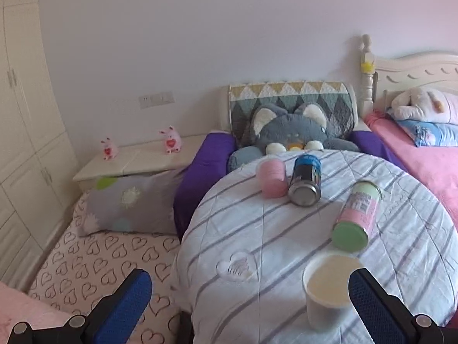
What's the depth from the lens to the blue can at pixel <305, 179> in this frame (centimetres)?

44.1

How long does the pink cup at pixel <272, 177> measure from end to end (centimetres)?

8.6

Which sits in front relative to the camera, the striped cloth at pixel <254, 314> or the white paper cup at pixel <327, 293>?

white paper cup

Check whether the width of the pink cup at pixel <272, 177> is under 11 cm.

Yes

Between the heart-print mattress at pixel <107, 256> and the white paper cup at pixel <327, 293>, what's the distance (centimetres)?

107.8

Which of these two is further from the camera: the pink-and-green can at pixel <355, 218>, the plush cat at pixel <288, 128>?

plush cat

